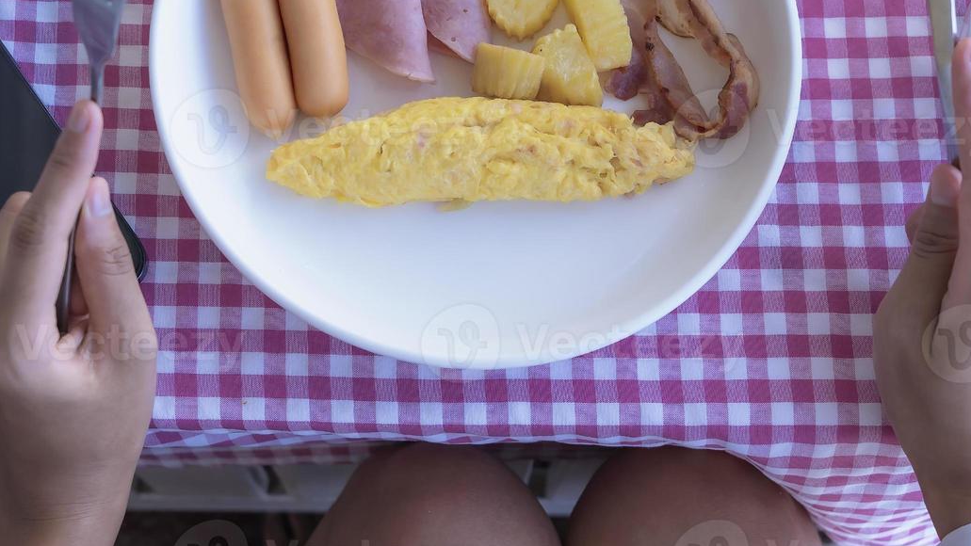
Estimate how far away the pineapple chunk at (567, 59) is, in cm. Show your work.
Endpoints: (568, 23), (568, 105)
Actual span ≈ 3.5 cm
Apparent span = 105 - 23 = 82 px
Focal length ≈ 1610 px
Depth = focal length * actual span / apparent span = 1610 * 3.5 / 82 = 68.7 cm
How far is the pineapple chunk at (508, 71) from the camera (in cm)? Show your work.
Endpoints: (472, 69), (544, 69)
Actual span ≈ 3.1 cm
Apparent span = 544 - 472 = 72 px
Depth = focal length * actual span / apparent span = 1610 * 3.1 / 72 = 69.3 cm
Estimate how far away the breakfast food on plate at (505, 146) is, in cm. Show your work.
Endpoints: (265, 165), (693, 154)
Actual span ≈ 17.8 cm
Apparent span = sqrt((693 - 265)^2 + (165 - 154)^2) = 428 px
Depth = focal length * actual span / apparent span = 1610 * 17.8 / 428 = 67.0 cm
